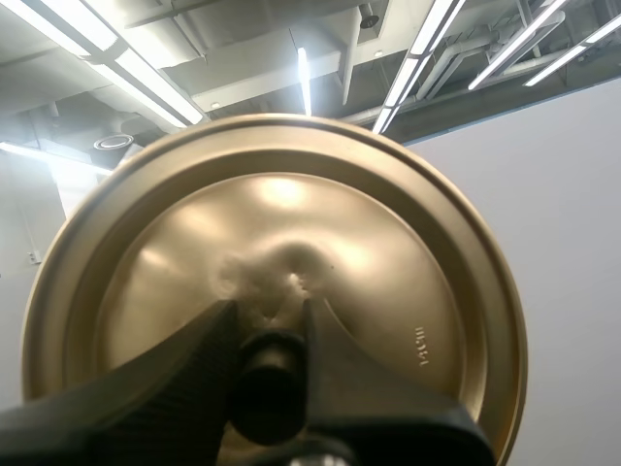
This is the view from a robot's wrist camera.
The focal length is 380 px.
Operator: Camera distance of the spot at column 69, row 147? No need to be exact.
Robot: 255 cm
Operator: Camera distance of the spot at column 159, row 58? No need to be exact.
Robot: 210 cm
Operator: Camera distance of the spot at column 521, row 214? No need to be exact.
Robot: 45 cm
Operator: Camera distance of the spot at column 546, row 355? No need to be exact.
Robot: 42 cm
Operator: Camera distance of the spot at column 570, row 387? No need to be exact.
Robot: 41 cm
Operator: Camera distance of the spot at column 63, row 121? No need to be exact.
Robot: 252 cm
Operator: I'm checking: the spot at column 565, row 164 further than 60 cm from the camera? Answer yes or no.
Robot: No
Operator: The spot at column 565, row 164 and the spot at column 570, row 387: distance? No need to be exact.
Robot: 26 cm
